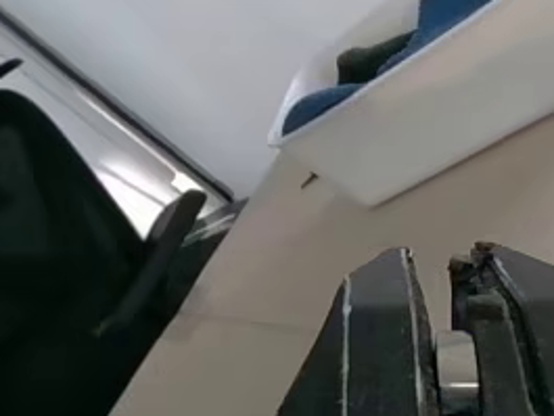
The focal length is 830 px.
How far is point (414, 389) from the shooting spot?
6.6 centimetres

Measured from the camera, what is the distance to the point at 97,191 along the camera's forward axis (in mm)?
1106

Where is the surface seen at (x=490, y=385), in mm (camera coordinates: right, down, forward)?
(18, 15, 67)

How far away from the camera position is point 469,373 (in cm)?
7.0

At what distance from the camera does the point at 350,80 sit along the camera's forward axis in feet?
1.765

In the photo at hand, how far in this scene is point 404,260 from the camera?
86mm

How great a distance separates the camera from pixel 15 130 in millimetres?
1102

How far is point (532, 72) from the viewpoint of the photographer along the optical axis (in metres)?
0.418

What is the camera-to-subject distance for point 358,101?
47.2 centimetres

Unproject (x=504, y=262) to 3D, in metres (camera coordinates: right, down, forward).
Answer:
(0.023, 0.005, 0.081)

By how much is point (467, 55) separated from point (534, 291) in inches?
14.31

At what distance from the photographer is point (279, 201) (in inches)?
28.86

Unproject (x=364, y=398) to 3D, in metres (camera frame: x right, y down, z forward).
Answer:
(0.007, 0.015, 0.066)
